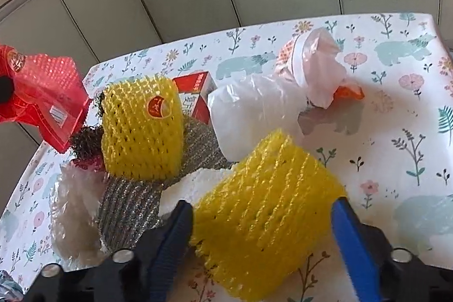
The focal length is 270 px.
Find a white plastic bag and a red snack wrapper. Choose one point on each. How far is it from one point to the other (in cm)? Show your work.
White plastic bag: pixel (257, 104), depth ≈ 15.2 cm
Red snack wrapper: pixel (56, 86), depth ≈ 14.5 cm
Gap across the image ≈ 14.2 cm
Depth gap = 15.2 - 14.5 = 0.7 cm
Distance = √(gap across the image² + depth gap²) = √(14.2² + 0.7²) = 14.2 cm
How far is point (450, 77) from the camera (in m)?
0.182
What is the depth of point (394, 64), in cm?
22.1
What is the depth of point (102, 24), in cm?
76.6
